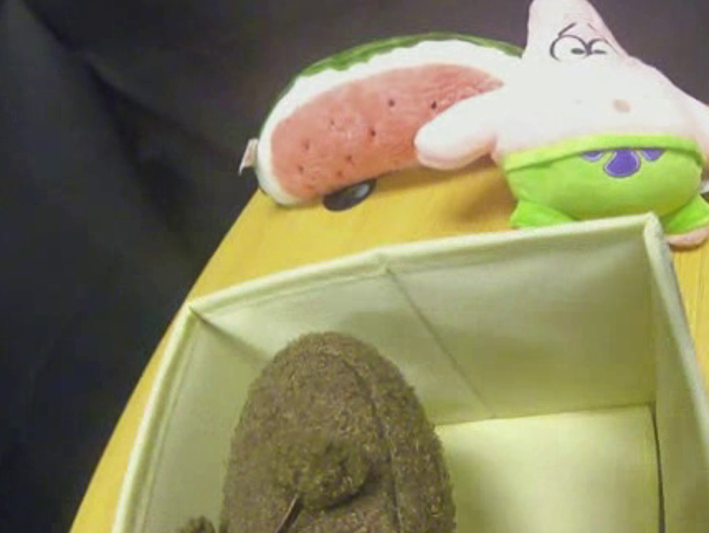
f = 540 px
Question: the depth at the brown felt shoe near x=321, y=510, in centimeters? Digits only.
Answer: 11.9

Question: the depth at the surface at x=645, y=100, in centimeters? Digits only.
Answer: 28.4

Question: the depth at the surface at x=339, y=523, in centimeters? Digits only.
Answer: 11.5

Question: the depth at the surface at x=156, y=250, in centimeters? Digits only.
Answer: 91.2

